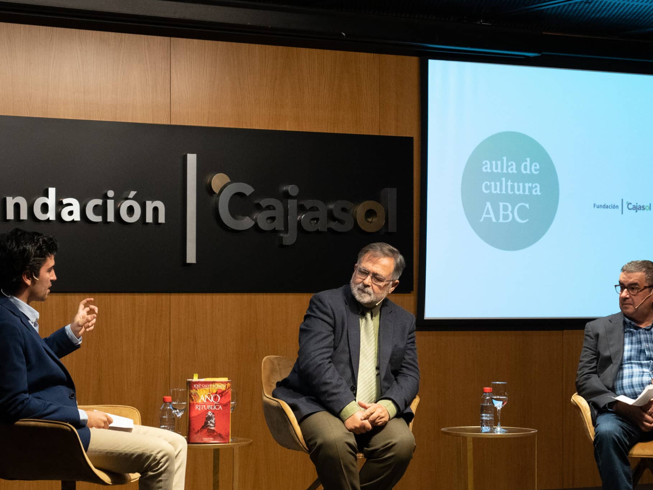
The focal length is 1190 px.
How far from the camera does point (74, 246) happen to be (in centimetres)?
603

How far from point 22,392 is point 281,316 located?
2.45 metres

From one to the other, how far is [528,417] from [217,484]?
112 inches

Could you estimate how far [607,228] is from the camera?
7.19 meters

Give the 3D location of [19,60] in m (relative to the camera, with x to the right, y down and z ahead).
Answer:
(-1.52, -0.92, 5.99)

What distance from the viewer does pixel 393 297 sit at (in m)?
6.75

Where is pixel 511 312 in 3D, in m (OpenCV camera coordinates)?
(1.09, 0.40, 6.97)

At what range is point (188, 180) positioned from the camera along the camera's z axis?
6.25m

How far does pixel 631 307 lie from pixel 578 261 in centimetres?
161

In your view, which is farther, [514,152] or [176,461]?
[514,152]

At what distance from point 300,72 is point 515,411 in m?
2.36

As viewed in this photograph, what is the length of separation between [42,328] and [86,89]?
1229mm

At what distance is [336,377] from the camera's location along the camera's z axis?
17.1 feet

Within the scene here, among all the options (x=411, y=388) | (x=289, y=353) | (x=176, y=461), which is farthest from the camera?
(x=289, y=353)

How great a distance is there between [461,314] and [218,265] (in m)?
1.47

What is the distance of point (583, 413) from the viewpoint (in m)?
5.46

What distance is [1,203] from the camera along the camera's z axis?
590 cm

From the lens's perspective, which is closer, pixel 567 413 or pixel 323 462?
pixel 323 462

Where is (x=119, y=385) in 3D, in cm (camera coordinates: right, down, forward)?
(-106, 72, 614)

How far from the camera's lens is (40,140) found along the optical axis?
598 cm

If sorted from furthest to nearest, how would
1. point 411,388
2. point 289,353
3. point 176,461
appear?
point 289,353, point 411,388, point 176,461

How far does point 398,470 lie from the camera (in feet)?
16.9
